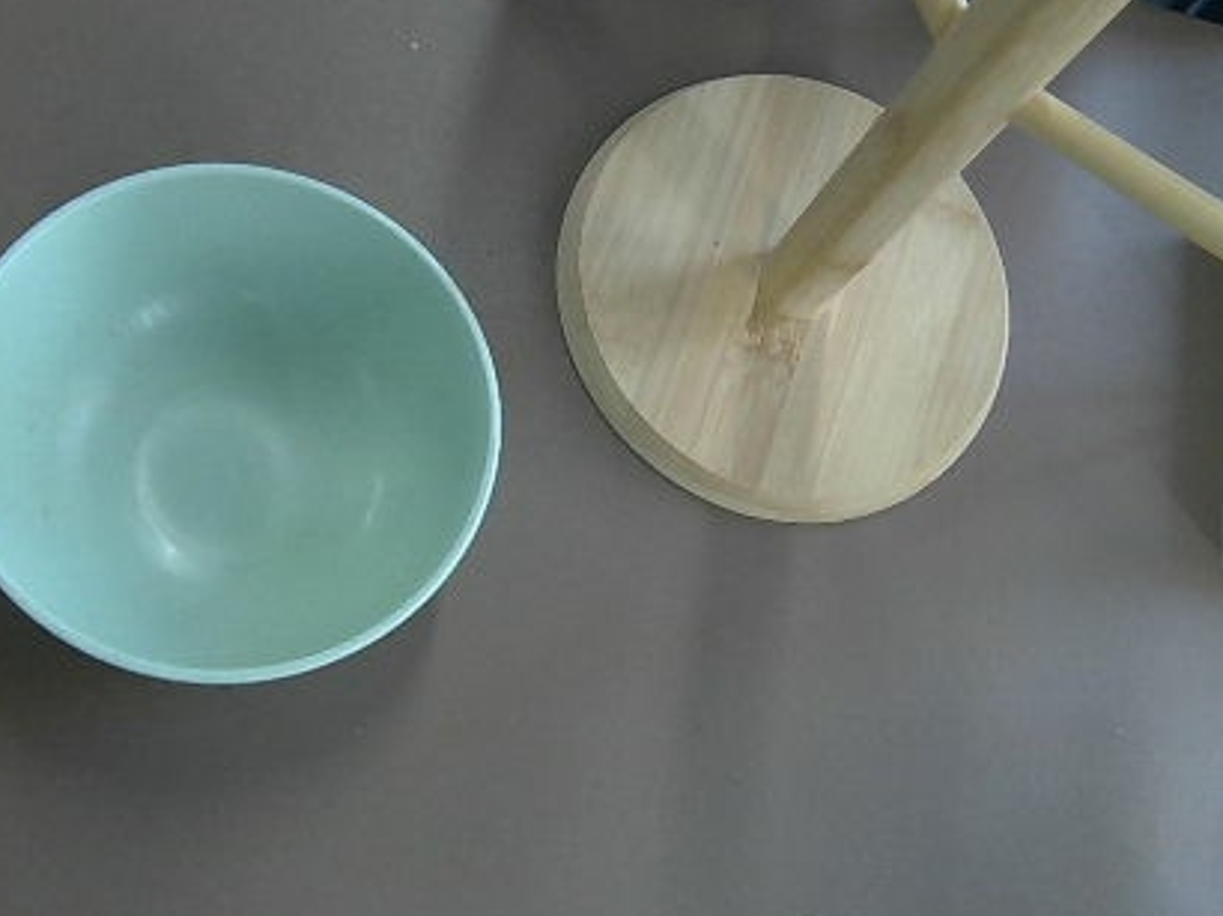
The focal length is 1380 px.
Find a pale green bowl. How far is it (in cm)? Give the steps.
Pixel: (219, 413)
Edge pixels: (219, 165), (219, 681)
Span in pixels = 681 - 165 = 516 px
Real span ~ 13.3 cm
Depth = focal length * real span / span in pixels = 1380 * 13.3 / 516 = 35.6 cm
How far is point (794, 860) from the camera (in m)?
0.400
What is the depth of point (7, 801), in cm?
36.0
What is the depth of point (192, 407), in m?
0.383
